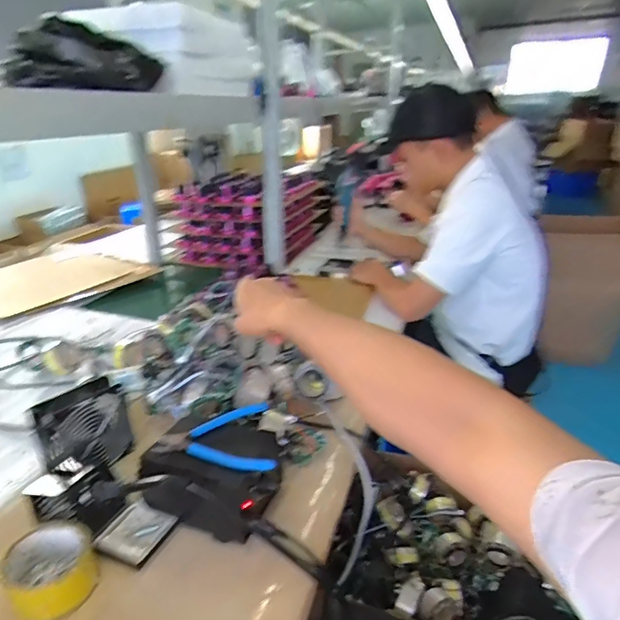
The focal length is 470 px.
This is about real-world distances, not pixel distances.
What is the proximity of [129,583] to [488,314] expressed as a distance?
0.99 meters

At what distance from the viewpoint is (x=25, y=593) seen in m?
0.40

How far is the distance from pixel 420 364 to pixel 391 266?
38.16 inches

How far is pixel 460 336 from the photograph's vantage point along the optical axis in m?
1.22

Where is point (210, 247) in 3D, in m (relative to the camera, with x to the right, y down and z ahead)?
(-0.345, -0.211, 1.615)

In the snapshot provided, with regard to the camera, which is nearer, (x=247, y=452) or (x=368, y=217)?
(x=247, y=452)

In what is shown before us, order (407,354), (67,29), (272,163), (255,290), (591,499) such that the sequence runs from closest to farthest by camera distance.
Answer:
(591,499)
(407,354)
(255,290)
(67,29)
(272,163)

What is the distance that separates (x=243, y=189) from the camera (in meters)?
1.55

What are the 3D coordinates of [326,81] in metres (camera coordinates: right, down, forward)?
(0.069, -1.061, 2.342)

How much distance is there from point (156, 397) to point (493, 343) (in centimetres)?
87.4

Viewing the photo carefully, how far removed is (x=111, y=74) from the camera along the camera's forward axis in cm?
76.8

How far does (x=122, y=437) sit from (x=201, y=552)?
21.5cm

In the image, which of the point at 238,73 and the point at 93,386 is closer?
the point at 93,386

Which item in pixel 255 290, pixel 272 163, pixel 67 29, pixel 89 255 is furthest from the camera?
pixel 89 255

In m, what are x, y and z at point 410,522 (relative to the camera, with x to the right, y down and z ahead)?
(0.224, 0.477, 1.027)

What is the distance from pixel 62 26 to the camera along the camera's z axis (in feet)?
2.44

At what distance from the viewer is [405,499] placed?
3.285 feet

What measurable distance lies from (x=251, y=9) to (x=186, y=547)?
1.27 metres

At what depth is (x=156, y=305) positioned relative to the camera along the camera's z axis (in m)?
1.63

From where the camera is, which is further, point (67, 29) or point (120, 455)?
point (67, 29)

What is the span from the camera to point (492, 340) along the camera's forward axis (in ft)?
4.00

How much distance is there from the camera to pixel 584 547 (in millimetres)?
269

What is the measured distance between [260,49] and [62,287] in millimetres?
951
